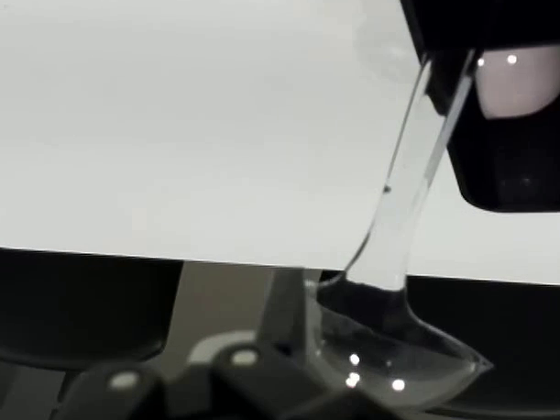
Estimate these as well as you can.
Prompt: How far is the point at (258, 79) from where the picture was taken in centimeters? No need to be exact.
Response: about 39 centimetres

Prompt: Can you tell if the point at (524, 392) is more than 40 centimetres away from the camera? Write 1 for yes and 0 for no.
Response: 1

Prompt: 42 centimetres — is the point at (538, 362) closer than that to the camera? Write 1 for yes and 0 for no.
Response: 0

Prompt: Given the point at (239, 49) and the point at (324, 246), return the one closer to the camera.
Response: the point at (239, 49)

